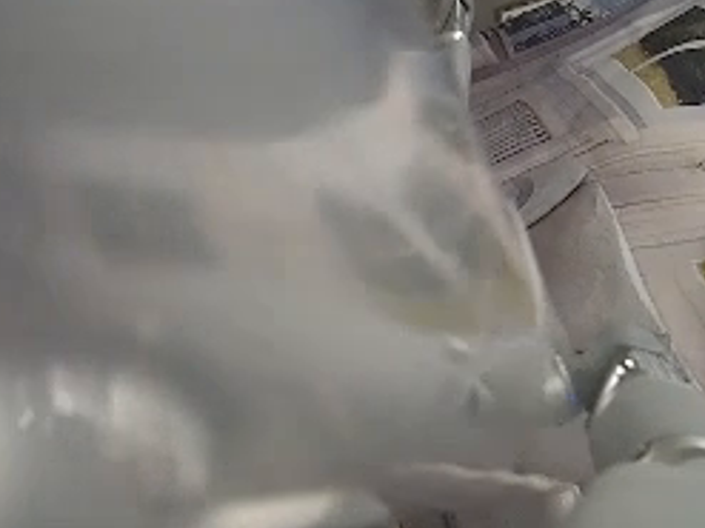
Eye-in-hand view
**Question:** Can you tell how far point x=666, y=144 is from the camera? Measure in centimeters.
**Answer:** around 78.8 cm

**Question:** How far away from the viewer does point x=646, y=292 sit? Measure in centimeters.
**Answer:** around 67.4 cm

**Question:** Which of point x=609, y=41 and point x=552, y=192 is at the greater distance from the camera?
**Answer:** point x=609, y=41

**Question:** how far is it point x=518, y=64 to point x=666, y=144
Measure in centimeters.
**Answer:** around 28.6 cm

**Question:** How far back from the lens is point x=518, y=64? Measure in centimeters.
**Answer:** around 100.2 cm

